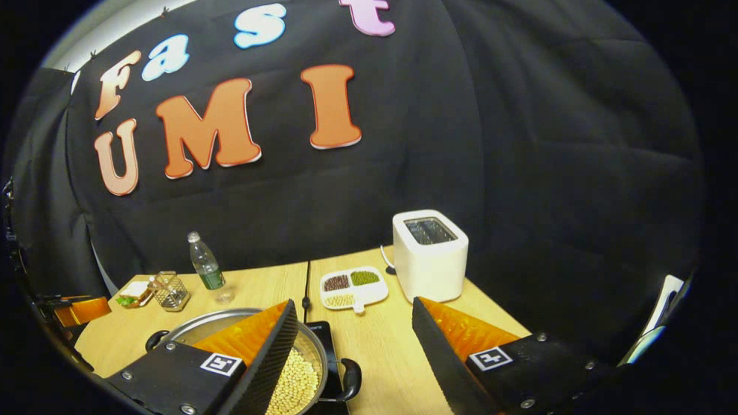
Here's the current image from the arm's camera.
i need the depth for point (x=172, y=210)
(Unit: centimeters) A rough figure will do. Approximately 64 centimeters
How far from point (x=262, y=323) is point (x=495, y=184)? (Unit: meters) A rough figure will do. Approximately 0.94 meters
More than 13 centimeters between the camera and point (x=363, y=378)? Yes
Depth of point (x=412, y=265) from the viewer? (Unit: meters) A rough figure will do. Approximately 0.44 meters
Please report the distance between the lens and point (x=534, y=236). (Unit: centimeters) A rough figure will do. Approximately 72 centimeters
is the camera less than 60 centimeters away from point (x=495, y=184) No
